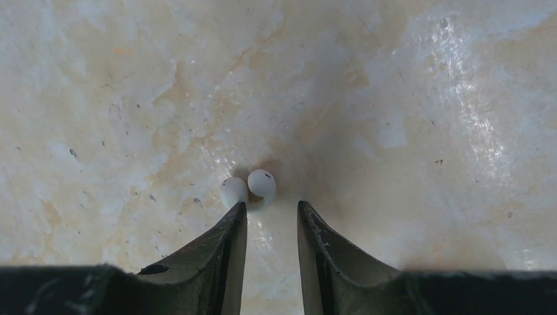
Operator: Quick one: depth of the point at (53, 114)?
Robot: roughly 18.0 centimetres
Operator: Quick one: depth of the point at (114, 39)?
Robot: roughly 15.2 centimetres
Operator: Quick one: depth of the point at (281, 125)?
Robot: roughly 14.2 centimetres
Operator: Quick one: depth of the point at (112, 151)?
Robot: roughly 17.6 centimetres
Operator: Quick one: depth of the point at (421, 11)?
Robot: roughly 11.3 centimetres
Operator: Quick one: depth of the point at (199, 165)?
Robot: roughly 16.2 centimetres
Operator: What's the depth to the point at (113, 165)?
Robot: roughly 17.9 centimetres
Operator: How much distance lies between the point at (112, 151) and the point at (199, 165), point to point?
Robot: roughly 5.5 centimetres
